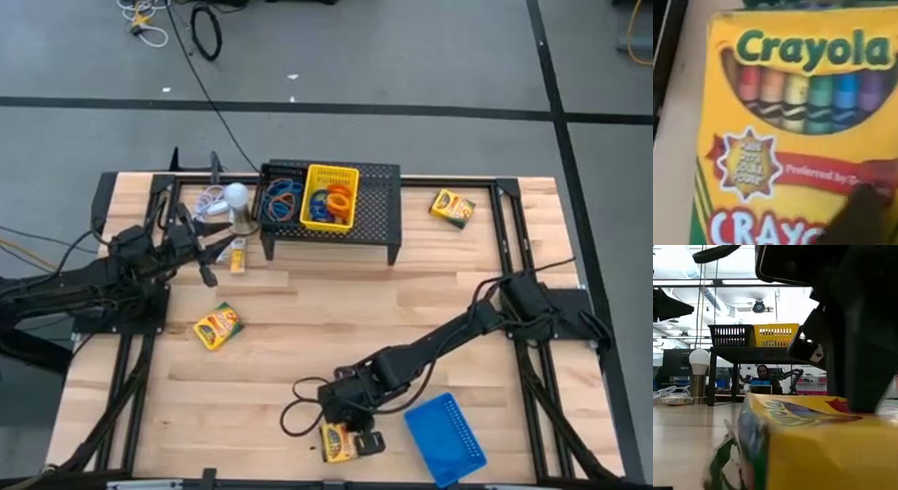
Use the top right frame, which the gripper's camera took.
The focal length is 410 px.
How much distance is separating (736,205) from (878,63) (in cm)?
5.2

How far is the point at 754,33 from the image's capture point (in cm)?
10.5

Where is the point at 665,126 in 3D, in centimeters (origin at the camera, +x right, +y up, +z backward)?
(-3.9, -0.1, -15.9)

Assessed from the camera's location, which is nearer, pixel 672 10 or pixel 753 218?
pixel 753 218

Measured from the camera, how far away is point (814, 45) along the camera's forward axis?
3.86 inches

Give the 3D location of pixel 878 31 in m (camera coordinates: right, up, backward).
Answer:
(0.024, 0.021, -0.091)

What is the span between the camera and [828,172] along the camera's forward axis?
0.097 metres

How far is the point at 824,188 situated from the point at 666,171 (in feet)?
0.258

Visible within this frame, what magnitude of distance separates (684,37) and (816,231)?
0.293ft

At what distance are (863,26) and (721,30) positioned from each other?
0.123 feet

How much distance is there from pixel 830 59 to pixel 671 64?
78 millimetres

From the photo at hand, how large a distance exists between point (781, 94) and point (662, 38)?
69 mm

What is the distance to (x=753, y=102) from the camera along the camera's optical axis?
0.107m

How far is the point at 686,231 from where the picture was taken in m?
0.154

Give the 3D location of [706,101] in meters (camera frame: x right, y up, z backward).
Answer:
(-0.017, 0.006, -0.114)

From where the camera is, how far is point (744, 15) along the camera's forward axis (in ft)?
0.349

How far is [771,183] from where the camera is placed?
0.344ft

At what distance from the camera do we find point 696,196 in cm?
11.7

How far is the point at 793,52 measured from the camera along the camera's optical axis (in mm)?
101
